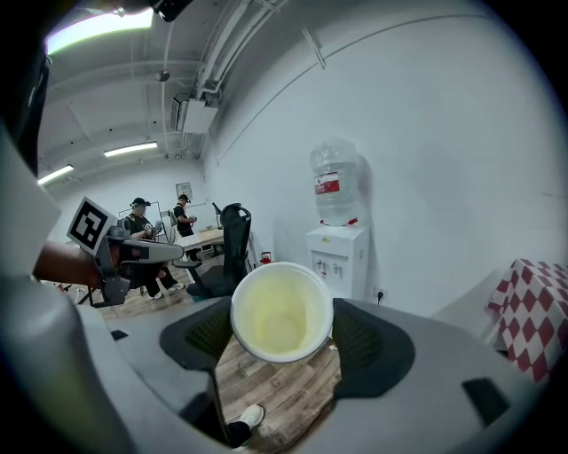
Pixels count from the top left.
Operator: Which one is deeper in the image, point (331, 228) or the yellow cup seen at (282, 313)?
Robot: point (331, 228)
Operator: What distance separates point (202, 185) from the camera?
Robot: ~3.62 metres
Operator: Checking: how far is the yellow cup seen at (282, 313) from point (331, 228)?
Robot: ~0.70 metres
Operator: Tell me how far into the scene point (176, 203) sits, measured from the camera.
Robot: ~3.16 metres
Operator: Point (310, 249) — depth?
Robot: ~0.79 metres
